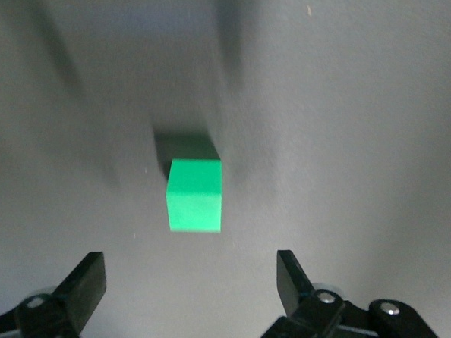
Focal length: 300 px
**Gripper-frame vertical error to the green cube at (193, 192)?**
Move 4.0 centimeters up.

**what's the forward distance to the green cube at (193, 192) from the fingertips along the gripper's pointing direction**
The green cube at (193, 192): 2.3 centimeters.

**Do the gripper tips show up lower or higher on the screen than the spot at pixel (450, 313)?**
The gripper tips are higher in the image.

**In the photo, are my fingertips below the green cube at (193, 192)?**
Yes.

